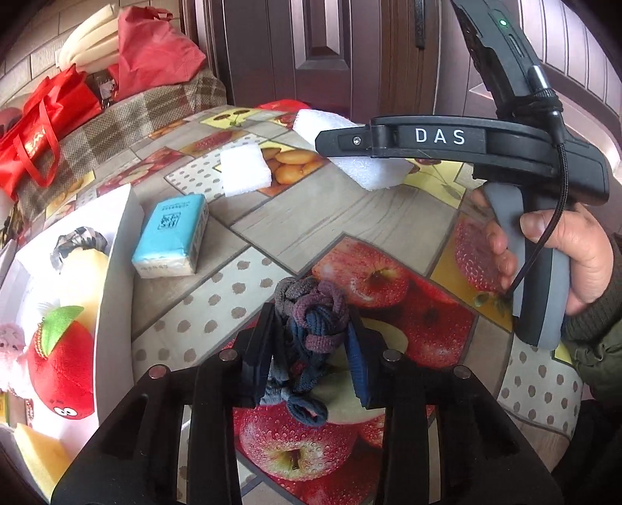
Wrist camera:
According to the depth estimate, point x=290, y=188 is 239 millimeters from the camera.
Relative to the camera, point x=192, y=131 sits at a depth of 405 millimeters.
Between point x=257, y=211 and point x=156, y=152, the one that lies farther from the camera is point x=156, y=152.
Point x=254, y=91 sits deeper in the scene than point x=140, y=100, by 241 millimeters.
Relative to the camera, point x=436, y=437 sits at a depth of 85 millimeters.
